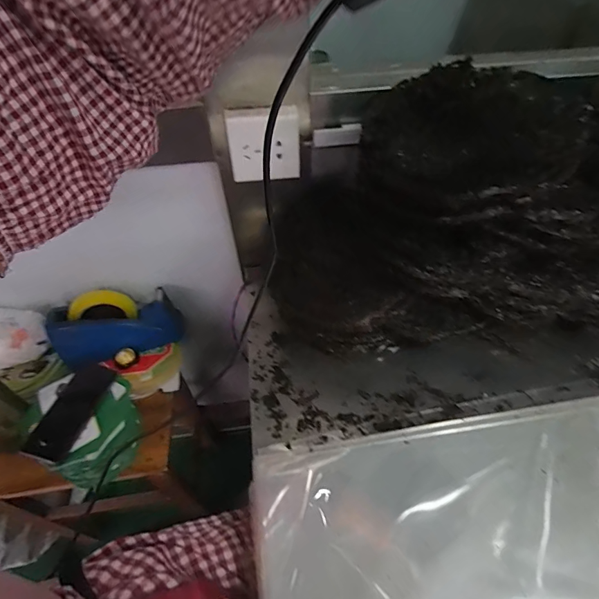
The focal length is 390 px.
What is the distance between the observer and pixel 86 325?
0.704 m

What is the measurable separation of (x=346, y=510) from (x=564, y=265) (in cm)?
37.4

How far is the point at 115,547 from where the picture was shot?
44.3 cm

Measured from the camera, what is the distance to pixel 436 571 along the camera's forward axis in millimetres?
388

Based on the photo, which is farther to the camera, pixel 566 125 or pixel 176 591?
pixel 176 591

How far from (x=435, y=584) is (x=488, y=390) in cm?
22.8

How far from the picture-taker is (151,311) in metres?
0.738

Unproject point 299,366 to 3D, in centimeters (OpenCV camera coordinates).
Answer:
(0.1, 9.1, 53.6)

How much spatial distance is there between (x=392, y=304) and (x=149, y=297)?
1.600ft

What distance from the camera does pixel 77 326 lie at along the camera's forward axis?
2.295 ft

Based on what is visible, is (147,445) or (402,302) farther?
(147,445)

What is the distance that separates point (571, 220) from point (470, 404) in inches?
9.69

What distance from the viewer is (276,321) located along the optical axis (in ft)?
1.920

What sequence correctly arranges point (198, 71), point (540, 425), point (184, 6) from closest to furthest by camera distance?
point (184, 6) → point (198, 71) → point (540, 425)

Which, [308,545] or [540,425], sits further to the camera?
[540,425]

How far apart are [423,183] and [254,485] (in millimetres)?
370

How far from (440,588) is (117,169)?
0.450 m

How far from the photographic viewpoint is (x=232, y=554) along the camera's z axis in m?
0.455

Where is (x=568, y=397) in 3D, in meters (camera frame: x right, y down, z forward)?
(0.340, 0.124, 0.484)

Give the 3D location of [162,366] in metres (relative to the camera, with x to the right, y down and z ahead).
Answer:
(-0.250, 0.123, 0.732)

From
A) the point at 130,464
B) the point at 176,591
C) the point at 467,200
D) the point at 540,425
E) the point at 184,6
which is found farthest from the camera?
the point at 130,464

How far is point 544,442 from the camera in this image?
435mm

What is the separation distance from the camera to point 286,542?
408mm
